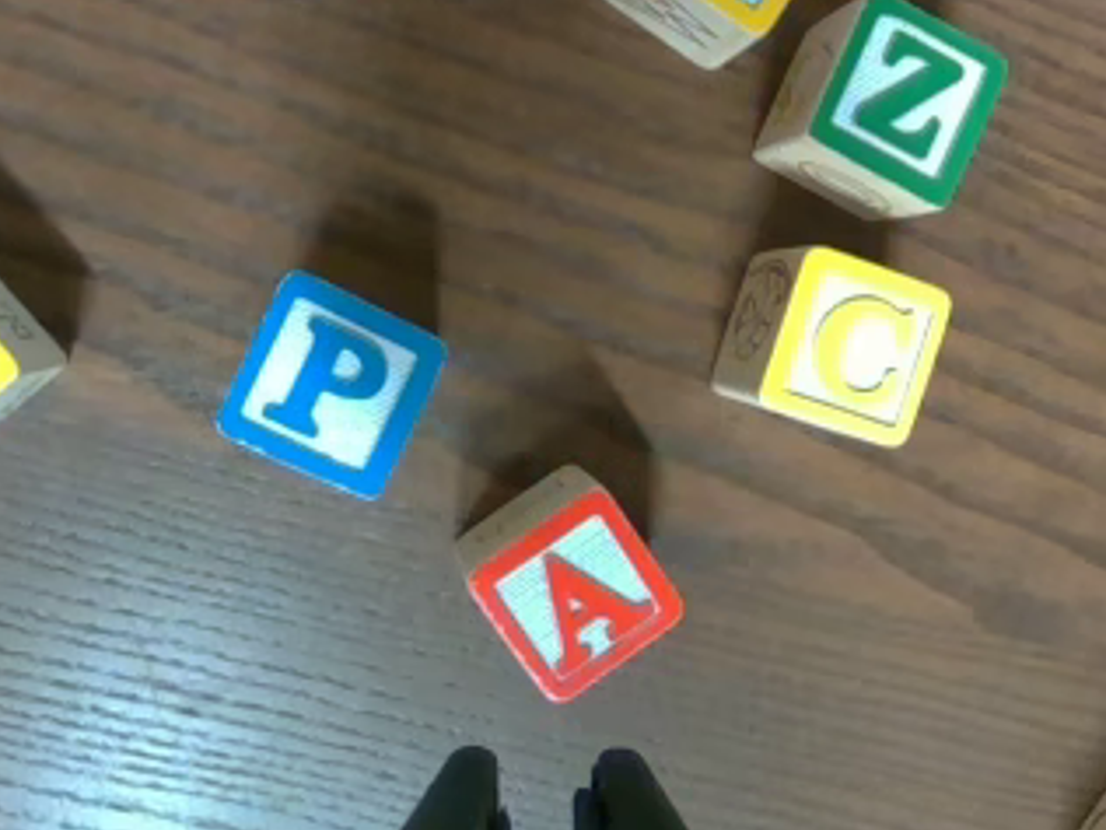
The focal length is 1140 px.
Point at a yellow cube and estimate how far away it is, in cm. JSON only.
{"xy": [831, 341], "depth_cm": 20.3}
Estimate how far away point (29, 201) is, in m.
0.21
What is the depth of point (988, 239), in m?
0.24
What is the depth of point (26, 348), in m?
0.19
